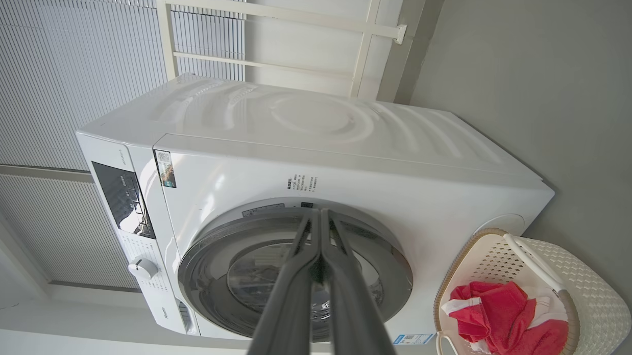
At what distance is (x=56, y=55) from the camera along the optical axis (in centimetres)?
108.0

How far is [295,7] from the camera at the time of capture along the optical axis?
3.316 feet

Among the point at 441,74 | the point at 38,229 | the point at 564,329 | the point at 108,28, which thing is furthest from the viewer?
the point at 38,229

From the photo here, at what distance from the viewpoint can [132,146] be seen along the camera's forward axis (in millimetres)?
365

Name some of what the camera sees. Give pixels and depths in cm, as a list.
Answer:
- control panel (121, 196): 41.5 cm

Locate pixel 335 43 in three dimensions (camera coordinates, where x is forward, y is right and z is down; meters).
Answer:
(1.089, 0.084, -0.591)

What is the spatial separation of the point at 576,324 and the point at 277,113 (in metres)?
0.552

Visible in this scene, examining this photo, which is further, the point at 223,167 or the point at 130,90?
the point at 130,90

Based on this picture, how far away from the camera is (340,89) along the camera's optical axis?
1.208 meters

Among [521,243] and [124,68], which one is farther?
[124,68]

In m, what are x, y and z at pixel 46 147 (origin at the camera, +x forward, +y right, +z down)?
(1.322, -1.518, -0.171)

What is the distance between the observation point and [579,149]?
39.4cm

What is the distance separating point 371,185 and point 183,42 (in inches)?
44.52

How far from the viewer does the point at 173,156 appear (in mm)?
378

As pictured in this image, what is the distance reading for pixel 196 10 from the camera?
1.012 m

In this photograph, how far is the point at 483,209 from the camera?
444 mm

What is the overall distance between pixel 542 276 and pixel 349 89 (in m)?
1.056

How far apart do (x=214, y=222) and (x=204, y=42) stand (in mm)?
981
